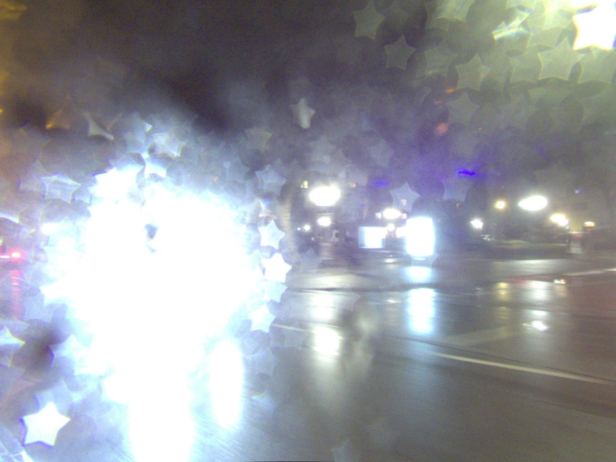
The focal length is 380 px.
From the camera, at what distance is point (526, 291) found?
11.8 m

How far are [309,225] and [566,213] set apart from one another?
4531 centimetres

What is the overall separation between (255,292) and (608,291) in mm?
10400

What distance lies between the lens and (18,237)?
59176 mm

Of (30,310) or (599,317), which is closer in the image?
(599,317)

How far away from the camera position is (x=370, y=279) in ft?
48.5

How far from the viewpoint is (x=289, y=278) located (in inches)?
617

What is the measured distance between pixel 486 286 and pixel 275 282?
7558mm

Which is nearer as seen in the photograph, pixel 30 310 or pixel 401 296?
pixel 30 310

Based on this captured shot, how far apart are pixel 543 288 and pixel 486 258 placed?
540 inches

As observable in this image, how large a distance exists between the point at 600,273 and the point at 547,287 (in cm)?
715

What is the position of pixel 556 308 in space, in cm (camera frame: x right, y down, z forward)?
(530, 160, 843)

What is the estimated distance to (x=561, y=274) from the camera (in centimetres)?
1618

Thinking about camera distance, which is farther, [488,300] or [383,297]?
[383,297]

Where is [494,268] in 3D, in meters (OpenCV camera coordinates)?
(8.63, 1.71, 18.17)

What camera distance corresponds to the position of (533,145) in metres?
49.1

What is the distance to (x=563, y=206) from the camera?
69345 millimetres

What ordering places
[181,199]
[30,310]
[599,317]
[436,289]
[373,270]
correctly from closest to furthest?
1. [599,317]
2. [30,310]
3. [436,289]
4. [373,270]
5. [181,199]

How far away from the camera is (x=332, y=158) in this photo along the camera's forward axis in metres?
28.4

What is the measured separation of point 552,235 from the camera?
34774 mm

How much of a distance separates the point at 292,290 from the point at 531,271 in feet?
36.4

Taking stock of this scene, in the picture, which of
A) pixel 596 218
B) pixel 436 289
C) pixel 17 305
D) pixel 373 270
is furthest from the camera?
pixel 596 218

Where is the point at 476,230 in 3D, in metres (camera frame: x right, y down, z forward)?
(13.15, -0.02, 30.73)
